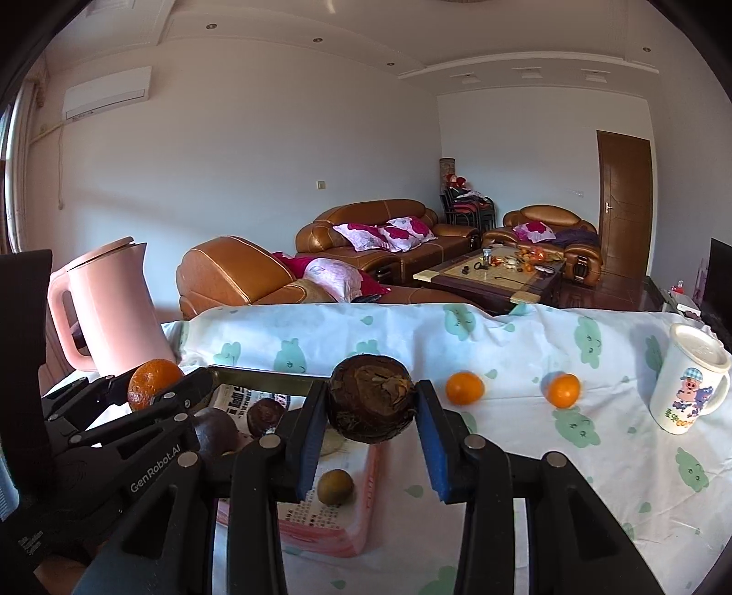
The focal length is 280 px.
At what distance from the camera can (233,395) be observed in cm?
28.4

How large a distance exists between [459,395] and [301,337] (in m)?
0.194

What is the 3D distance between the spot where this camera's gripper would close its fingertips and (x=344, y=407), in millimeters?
27

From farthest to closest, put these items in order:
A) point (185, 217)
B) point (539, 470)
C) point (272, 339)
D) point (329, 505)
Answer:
1. point (185, 217)
2. point (272, 339)
3. point (329, 505)
4. point (539, 470)

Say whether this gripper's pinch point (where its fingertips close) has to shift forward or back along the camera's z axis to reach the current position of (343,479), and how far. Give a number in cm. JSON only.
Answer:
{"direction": "forward", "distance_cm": 4.8}

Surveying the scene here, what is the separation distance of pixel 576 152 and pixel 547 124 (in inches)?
23.20

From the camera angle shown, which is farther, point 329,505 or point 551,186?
point 551,186

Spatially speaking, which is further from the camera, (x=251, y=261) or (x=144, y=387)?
(x=251, y=261)

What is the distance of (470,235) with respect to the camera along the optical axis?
3.267 metres

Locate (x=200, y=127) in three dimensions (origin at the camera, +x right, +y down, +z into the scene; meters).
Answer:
(-1.409, -1.562, 1.634)

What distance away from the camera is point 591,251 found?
7.728ft

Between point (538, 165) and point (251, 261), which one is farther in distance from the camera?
point (538, 165)

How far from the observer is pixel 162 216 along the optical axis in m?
1.661

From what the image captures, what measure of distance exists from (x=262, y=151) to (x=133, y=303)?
96.52 inches

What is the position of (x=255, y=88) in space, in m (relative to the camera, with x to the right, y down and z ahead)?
(-1.071, -2.127, 1.830)

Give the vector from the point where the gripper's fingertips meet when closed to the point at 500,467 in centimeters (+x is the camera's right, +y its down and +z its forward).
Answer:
(3.4, 0.4, -6.9)

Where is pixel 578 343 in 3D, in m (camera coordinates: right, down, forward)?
(0.248, 0.034, 0.264)

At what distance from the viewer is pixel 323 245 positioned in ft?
8.021

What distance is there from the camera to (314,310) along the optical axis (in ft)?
1.183

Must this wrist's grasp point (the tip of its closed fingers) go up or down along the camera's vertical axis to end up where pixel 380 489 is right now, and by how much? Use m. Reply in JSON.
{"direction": "down", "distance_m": 0.096}

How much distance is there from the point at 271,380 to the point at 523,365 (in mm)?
271

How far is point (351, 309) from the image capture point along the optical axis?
13.68 inches

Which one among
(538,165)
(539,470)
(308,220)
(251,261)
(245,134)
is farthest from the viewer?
(538,165)

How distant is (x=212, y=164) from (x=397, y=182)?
2.379m

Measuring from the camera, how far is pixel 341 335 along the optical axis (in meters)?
0.329

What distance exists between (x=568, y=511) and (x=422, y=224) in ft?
10.954

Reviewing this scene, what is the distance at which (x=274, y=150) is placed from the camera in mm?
2203
